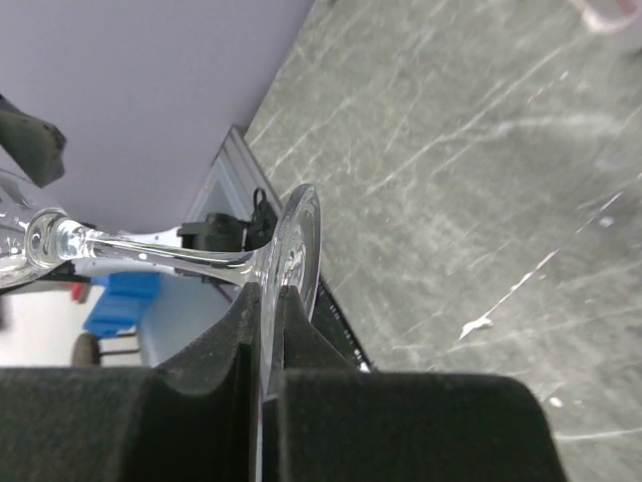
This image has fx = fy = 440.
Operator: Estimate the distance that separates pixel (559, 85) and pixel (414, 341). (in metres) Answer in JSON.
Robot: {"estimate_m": 0.265}
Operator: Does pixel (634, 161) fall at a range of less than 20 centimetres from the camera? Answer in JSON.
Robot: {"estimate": false}
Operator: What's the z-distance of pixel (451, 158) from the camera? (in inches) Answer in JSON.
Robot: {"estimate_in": 17.5}
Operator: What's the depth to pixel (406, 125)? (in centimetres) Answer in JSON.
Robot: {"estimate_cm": 49.2}
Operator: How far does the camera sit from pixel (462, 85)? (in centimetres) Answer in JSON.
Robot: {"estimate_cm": 44.3}
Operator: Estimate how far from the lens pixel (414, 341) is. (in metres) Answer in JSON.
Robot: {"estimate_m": 0.450}
